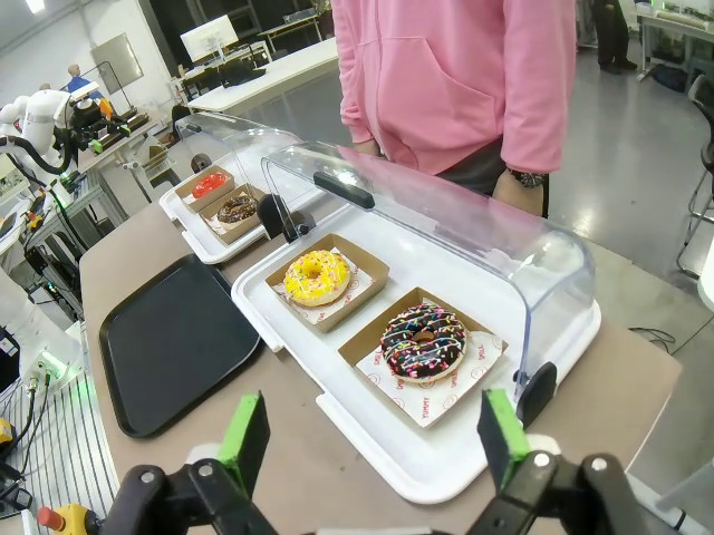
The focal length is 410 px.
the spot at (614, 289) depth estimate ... 134.8 cm.
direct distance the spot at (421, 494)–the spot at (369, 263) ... 31.2 cm.
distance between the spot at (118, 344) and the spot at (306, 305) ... 41.5 cm.
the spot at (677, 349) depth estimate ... 105.5 cm.
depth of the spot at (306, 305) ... 53.9 cm.
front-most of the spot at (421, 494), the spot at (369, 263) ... The spot at (421, 494).
